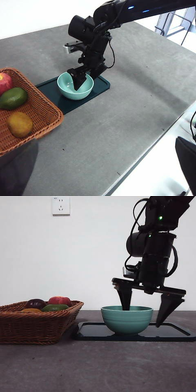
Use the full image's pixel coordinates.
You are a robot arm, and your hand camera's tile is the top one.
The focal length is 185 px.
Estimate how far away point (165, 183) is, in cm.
47.9
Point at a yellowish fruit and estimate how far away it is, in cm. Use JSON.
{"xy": [20, 124], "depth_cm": 47.3}
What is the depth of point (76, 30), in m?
0.51
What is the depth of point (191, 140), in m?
0.59
